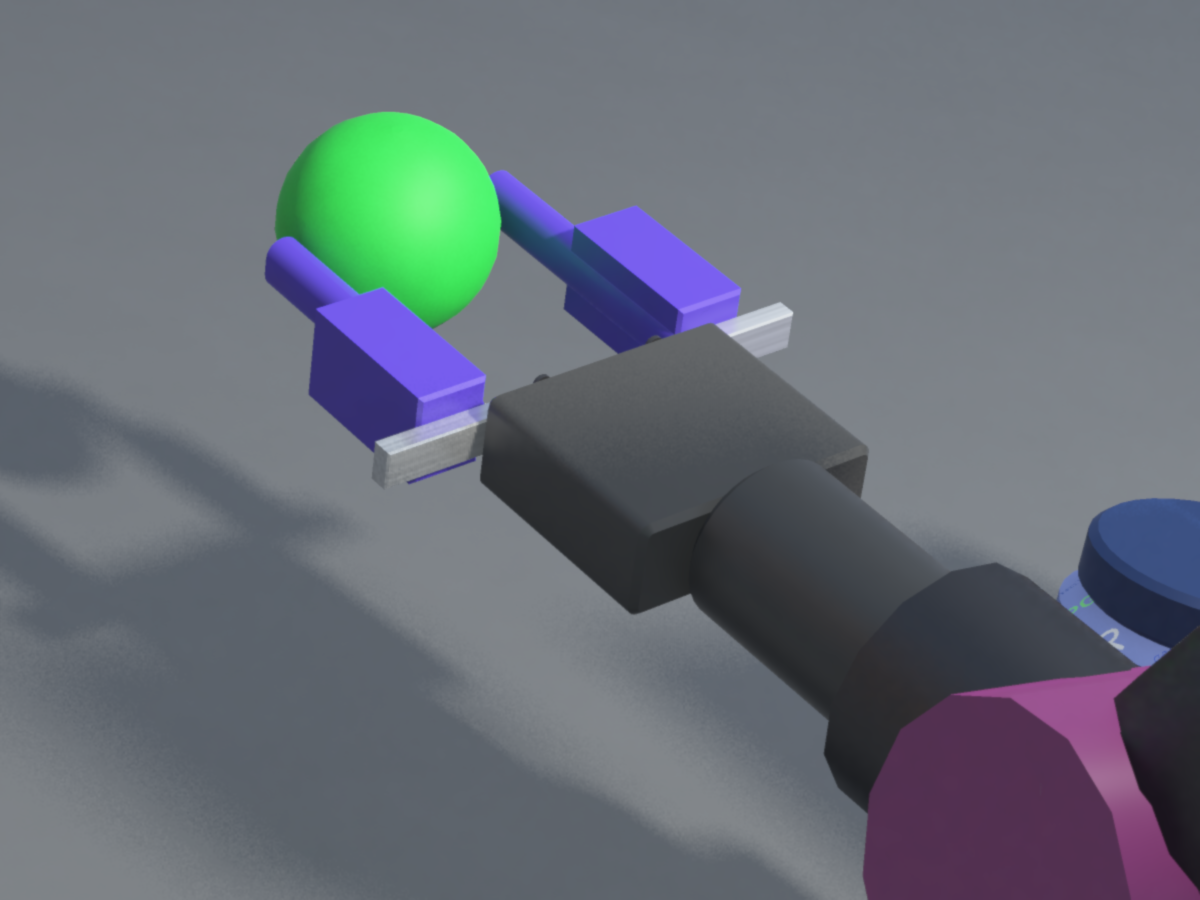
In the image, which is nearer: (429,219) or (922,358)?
(429,219)

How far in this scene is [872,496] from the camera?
1.387m

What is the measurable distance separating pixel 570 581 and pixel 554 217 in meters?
0.164

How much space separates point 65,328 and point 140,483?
11.0 cm

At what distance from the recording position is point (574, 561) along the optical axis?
106.2cm

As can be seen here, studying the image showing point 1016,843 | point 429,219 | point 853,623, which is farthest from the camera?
point 429,219

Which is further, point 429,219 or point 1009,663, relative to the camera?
point 429,219

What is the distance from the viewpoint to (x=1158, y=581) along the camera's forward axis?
110.4cm

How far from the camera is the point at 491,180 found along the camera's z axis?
116.3 centimetres

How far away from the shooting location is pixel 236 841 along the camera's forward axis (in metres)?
1.100

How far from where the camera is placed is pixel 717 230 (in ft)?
5.199

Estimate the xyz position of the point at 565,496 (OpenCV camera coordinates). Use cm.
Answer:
(-0.8, 1.1, 105.7)

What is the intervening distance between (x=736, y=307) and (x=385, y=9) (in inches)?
25.32

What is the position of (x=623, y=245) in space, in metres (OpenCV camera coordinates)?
(0.006, -0.051, 1.132)

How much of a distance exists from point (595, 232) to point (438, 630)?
14.9cm

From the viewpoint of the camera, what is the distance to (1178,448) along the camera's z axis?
4.853 feet

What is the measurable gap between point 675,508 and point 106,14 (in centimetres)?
67.7

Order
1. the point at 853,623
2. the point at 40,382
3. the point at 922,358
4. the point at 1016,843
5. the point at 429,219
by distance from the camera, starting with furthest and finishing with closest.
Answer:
the point at 922,358 → the point at 40,382 → the point at 429,219 → the point at 853,623 → the point at 1016,843

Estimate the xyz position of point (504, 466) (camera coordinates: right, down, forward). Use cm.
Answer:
(-2.2, 0.4, 107.4)

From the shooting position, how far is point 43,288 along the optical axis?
1.406 m

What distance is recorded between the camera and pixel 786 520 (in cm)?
103.4

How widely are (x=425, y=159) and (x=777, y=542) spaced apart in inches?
6.25

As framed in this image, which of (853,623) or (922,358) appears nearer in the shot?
(853,623)
